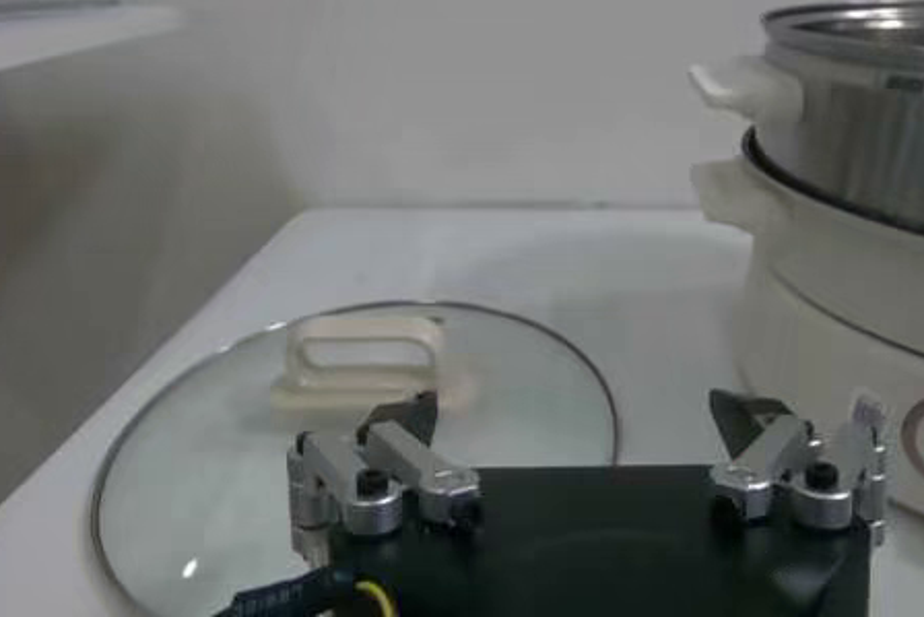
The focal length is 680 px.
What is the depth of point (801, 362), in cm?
35.1
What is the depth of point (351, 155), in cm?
70.8
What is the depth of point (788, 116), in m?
0.323
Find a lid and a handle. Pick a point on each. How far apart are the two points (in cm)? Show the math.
Lid: pixel (188, 512), depth ≈ 33.5 cm
Handle: pixel (743, 85), depth ≈ 32.8 cm
Gap across the image ≈ 34.6 cm
Depth gap = 33.5 - 32.8 = 0.7 cm
Straight-line distance = √(gap across the image² + depth gap²) = √(34.6² + 0.7²) = 34.6 cm
